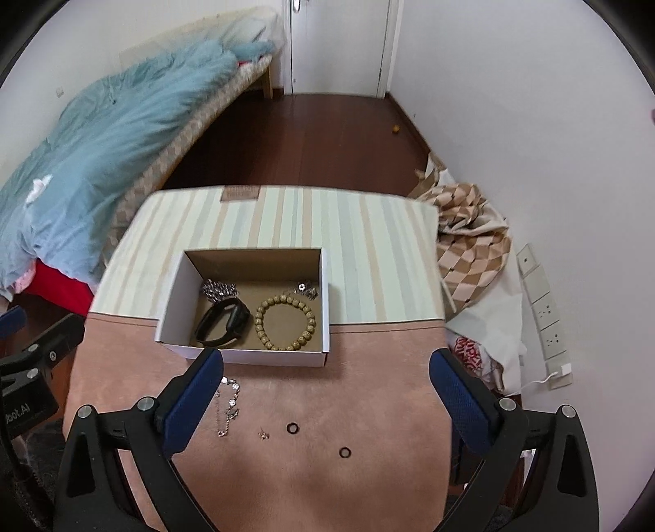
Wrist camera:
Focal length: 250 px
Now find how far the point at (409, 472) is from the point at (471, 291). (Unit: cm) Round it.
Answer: Close to 55 centimetres.
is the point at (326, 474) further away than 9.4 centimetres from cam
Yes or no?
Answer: yes
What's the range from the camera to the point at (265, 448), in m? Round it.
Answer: It's 0.23 metres away.
